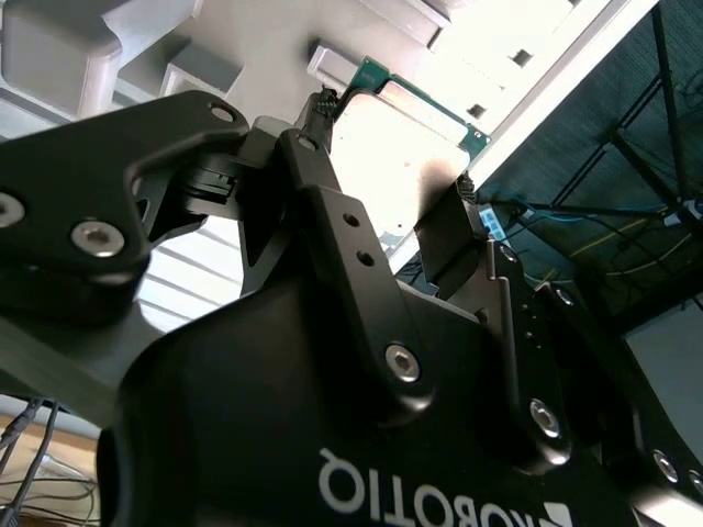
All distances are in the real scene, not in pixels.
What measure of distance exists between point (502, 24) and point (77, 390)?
276 millimetres

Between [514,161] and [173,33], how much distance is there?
3.653ft

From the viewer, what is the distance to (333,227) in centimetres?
8.8

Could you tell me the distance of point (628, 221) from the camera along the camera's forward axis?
50.44 inches

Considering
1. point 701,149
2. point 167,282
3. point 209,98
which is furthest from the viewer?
point 701,149

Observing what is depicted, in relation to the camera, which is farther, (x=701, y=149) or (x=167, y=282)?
(x=701, y=149)

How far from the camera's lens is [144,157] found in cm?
8.2

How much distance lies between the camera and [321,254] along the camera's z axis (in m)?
0.086

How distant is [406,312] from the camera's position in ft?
0.264

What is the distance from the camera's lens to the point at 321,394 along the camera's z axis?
0.067 m

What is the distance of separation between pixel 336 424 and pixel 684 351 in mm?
1324

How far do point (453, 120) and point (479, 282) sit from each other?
5.8cm

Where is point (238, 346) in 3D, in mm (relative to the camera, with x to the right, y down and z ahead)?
(-17, 13, 67)

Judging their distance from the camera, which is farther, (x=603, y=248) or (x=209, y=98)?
(x=603, y=248)

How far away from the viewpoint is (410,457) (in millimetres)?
67

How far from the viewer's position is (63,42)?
0.421 ft

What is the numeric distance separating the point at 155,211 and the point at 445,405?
0.238 feet

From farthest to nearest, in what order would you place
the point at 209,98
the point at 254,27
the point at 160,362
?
the point at 254,27, the point at 209,98, the point at 160,362

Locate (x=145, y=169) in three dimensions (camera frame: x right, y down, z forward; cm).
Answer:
(-3.8, -1.7, 8.1)

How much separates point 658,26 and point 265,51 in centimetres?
108.2

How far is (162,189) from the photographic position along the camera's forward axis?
0.307 ft

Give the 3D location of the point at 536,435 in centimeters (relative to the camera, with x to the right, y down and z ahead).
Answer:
(3.2, 3.0, 7.4)

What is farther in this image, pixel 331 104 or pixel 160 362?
pixel 331 104
